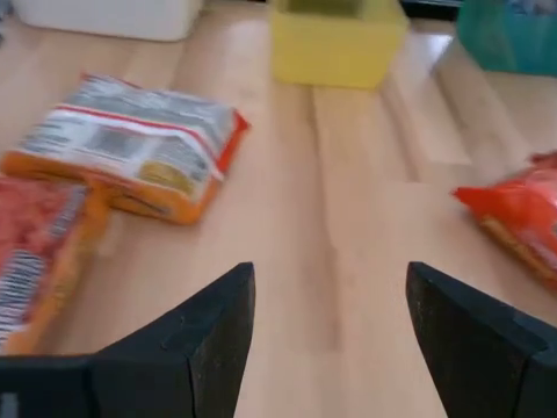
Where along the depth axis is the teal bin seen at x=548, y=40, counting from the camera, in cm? 39.9 cm
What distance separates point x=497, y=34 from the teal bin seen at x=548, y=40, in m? 0.057 m
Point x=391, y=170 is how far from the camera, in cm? 30.4 cm
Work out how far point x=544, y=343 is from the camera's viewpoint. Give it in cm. 5.8 cm
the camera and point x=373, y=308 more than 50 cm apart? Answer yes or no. no
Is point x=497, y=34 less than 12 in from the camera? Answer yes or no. no
